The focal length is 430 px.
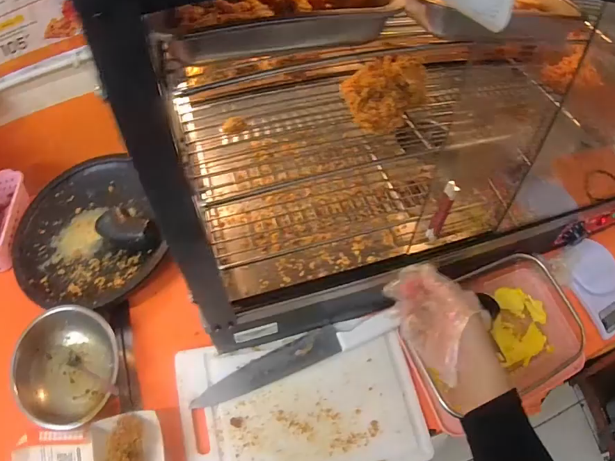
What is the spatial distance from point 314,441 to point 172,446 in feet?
0.687

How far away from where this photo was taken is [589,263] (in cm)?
69.1

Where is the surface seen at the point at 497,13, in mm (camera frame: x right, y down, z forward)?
(119, -139, 227)

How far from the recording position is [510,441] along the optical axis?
0.370 metres

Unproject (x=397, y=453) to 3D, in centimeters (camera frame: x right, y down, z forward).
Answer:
(12.9, 31.7, 53.9)

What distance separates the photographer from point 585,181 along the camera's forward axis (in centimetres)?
80.6

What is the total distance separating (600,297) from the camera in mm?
658

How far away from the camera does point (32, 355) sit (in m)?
0.600

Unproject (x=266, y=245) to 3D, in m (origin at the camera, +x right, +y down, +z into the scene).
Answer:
(-0.058, 0.021, 0.600)

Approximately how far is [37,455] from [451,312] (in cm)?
59.3

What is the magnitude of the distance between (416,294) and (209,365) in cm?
33.4

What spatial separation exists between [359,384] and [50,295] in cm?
53.8

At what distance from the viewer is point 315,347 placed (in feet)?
2.069

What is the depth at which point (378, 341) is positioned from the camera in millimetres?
648

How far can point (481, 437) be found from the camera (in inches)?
15.07

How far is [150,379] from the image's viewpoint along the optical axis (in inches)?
23.86
